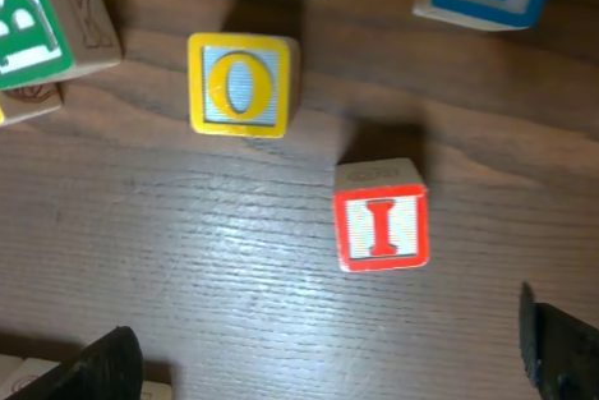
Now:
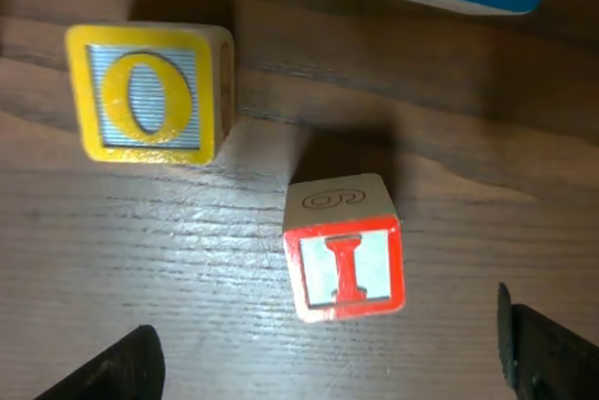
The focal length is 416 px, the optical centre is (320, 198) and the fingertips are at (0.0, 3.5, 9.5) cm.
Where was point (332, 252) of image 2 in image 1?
[370, 213]
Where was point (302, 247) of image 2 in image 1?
[346, 208]
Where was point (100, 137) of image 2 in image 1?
[203, 114]
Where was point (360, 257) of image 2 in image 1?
[393, 219]
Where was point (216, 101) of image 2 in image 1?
[290, 90]
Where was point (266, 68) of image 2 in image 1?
[324, 71]
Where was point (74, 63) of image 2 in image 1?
[191, 59]
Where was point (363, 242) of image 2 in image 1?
[396, 205]
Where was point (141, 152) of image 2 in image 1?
[231, 127]
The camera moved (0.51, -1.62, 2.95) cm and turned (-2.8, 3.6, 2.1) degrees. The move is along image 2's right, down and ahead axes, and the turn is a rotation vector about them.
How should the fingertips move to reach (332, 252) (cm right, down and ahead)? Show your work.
Same point in image 1: (370, 213)
Lens distortion: small
With the camera's turn undone = (370, 213) rotated by (2.8, -3.6, -2.1) degrees = (344, 191)
Shift in y = 191 - 252 = -61 px
Pixels from centre = 191 - 198 = -7 px
Depth = (focal length · move down - pixels from centre · move ahead) / shift = (416 · (-1.62) - (-7) · 2.95) / (-61) = (-673.92 - (-20.65)) / (-61) = -653.27 / (-61) = 10.7 cm
Right of the camera = (x - centre x) · depth / focal length = (332 - 320) · 10.7 / 416 = 0.3 cm
Down from the camera = (y - centre y) · depth / focal length = (252 - 198) · 10.7 / 416 = 1.4 cm
From the fingertips = (right, down, depth) - fingertips = (0.3, 1.4, 10.7) - (0.0, 3.5, 9.5) = (0.3, -2.1, 1.2) cm
If I closed now, would that point be between the fingertips? no
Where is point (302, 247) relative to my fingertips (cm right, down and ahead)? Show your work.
Same point in image 1: (346, 208)
Lens distortion: small
With the camera's turn undone = (346, 208) rotated by (2.8, -3.6, -2.1) degrees = (320, 187)
Shift in y = 187 - 247 = -60 px
Pixels from centre = 187 - 198 = -11 px
Depth = (focal length · move down - pixels from centre · move ahead) / shift = (416 · (-1.62) - (-11) · 2.95) / (-60) = (-673.92 - (-32.45)) / (-60) = -641.47 / (-60) = 10.7 cm
Right of the camera = (x - centre x) · depth / focal length = (302 - 320) · 10.7 / 416 = -0.5 cm
Down from the camera = (y - centre y) · depth / focal length = (247 - 198) · 10.7 / 416 = 1.3 cm
From the fingertips = (right, down, depth) - fingertips = (-0.5, 1.3, 10.7) - (0.0, 3.5, 9.5) = (-0.5, -2.2, 1.2) cm
If I closed now, would that point be between the fingertips? no
